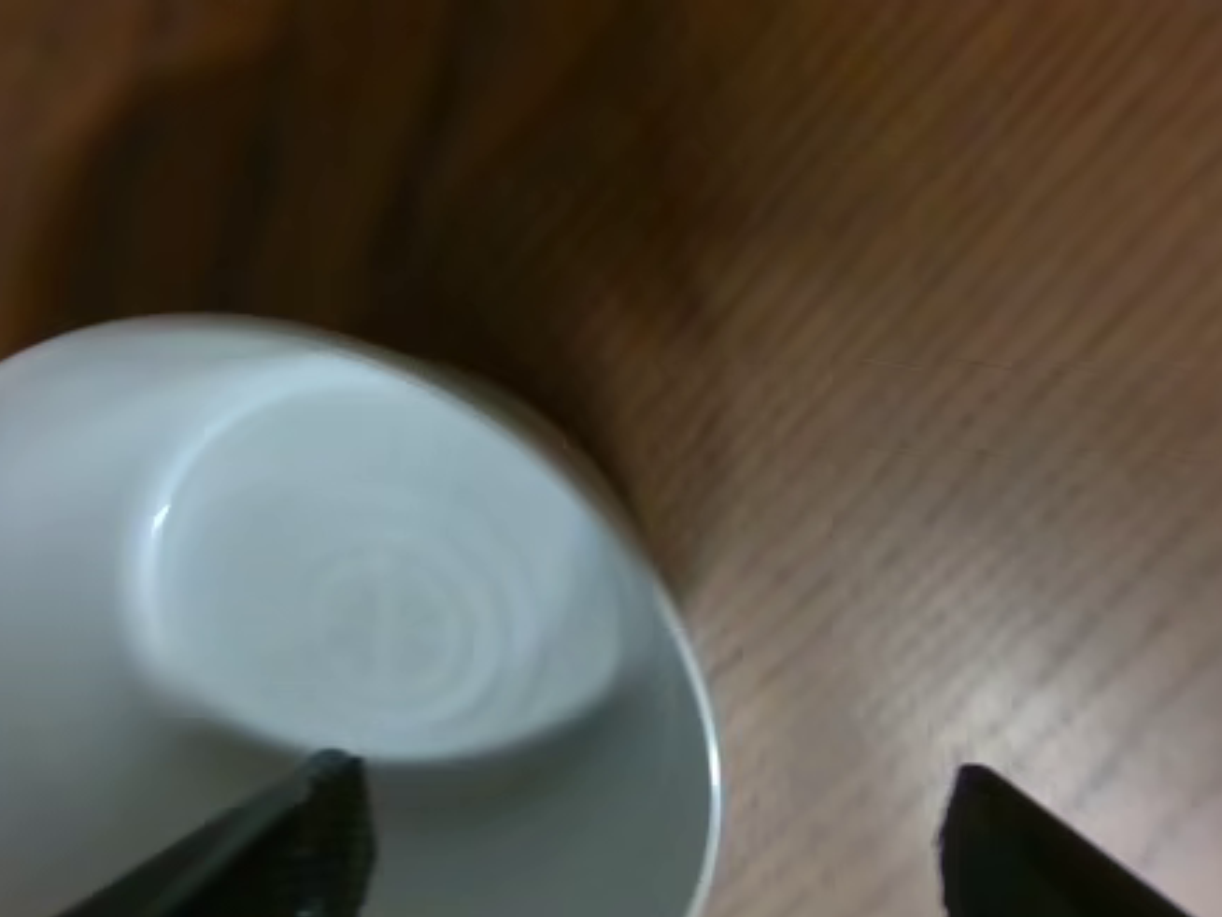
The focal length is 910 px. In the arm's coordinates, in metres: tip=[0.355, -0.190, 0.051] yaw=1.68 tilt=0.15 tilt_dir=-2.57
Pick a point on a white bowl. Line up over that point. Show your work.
White bowl: pixel (234, 548)
Going straight down, the gripper lands at: (672, 591)
Offset right in the picture ≈ -0.078 m
Offset up in the picture ≈ 0.006 m
Picture right, in the arm's axes = (cos(yaw), sin(yaw)) = (cos(1.68), sin(1.68)) = (-0.109, 0.994)
Picture up, in the arm's axes = (-sin(yaw), cos(yaw)) = (-0.994, -0.109)
Move = offset right × picture right + offset up × picture up = -0.078 × (-0.109, 0.994) + 0.006 × (-0.994, -0.109) = (0.003, -0.078) m
Target = tip + move = (0.355, -0.190) + (0.003, -0.078) = (0.358, -0.268) m
Length of the move = √(0.003² + (-0.078)²) = 0.078 m
Lined up already (within 0.02 m)? 0.078 ≥ 0.02, so no
